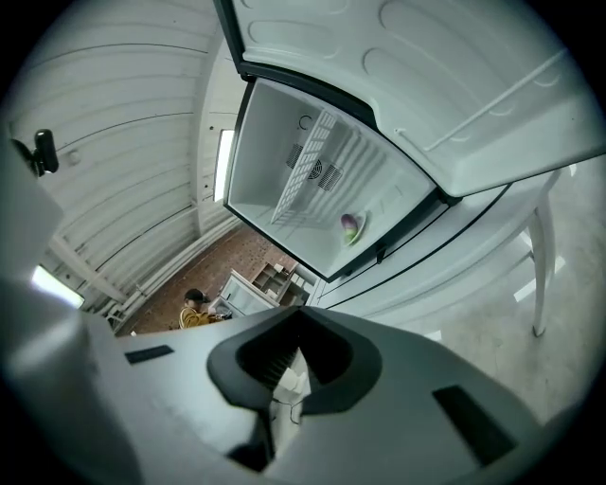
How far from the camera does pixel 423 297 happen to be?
7.30 inches

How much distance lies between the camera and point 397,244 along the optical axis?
1.010 ft

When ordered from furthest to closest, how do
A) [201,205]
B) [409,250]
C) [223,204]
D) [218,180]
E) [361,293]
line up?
1. [201,205]
2. [218,180]
3. [223,204]
4. [361,293]
5. [409,250]

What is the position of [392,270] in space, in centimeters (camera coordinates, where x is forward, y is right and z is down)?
(28.0, 19.8, 6.9)

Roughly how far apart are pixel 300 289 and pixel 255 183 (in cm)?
275.0

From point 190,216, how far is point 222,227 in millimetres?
786

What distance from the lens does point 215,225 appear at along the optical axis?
3.019 m

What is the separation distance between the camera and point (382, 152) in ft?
1.177

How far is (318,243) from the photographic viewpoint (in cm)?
51.7

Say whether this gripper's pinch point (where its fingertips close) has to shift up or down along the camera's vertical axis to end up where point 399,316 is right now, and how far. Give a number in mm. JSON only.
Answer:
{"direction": "down", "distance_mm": 87}

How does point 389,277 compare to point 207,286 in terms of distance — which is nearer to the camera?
point 389,277

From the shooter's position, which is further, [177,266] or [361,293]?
[177,266]

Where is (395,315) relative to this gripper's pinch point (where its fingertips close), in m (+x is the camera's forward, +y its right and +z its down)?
(0.112, 0.179, 0.089)

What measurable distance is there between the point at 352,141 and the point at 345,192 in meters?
0.174

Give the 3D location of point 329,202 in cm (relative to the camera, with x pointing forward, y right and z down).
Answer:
(53.3, 10.3, -14.1)

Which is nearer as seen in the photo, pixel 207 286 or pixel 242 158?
pixel 242 158

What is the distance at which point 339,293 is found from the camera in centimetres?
43.3

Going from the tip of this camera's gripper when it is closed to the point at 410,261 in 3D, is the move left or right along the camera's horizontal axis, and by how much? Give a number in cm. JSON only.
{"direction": "right", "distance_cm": 22.1}

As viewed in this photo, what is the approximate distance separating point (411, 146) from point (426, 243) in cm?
19.2

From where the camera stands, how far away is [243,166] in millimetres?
381

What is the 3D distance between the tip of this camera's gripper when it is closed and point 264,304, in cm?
197.9

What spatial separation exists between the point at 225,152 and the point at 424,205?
2311 mm

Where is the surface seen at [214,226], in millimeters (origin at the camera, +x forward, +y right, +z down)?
(2998, -2025, -281)

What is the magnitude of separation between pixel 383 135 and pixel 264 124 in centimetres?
30.2

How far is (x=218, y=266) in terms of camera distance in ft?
9.198

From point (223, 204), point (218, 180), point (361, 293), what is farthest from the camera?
point (218, 180)

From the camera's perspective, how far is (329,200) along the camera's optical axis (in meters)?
0.528
